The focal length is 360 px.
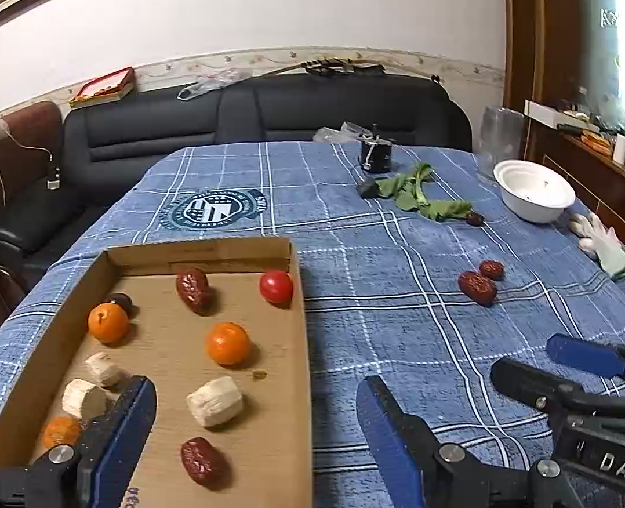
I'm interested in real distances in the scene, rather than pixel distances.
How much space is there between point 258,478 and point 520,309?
300 millimetres

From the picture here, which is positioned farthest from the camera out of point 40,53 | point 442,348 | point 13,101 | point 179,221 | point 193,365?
point 13,101

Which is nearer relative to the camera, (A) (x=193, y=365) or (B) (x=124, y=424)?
(B) (x=124, y=424)

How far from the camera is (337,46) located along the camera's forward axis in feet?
4.69

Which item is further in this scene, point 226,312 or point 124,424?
point 226,312

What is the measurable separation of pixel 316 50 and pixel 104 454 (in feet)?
5.51

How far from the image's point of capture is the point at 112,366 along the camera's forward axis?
0.22 metres

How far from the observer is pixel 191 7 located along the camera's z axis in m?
1.29

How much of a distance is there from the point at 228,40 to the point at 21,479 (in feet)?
5.65

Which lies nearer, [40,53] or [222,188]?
[222,188]

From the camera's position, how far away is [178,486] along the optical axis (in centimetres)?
16.8

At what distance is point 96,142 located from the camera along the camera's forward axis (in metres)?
1.34

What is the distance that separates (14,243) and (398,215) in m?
1.31

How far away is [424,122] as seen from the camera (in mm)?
1363

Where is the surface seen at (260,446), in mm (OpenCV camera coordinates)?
(-30, 121, 199)

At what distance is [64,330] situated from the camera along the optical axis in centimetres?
24.5

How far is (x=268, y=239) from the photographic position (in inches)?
13.70

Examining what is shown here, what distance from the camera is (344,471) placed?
18.9 cm

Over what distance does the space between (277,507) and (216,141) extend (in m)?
1.38

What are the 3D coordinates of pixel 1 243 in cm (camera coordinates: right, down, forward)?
(-116.3, -7.1, 97.2)

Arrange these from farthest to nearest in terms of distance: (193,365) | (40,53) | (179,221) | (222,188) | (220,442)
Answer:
(40,53) → (222,188) → (179,221) → (193,365) → (220,442)

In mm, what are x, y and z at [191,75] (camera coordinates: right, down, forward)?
(-531, -856, 1460)
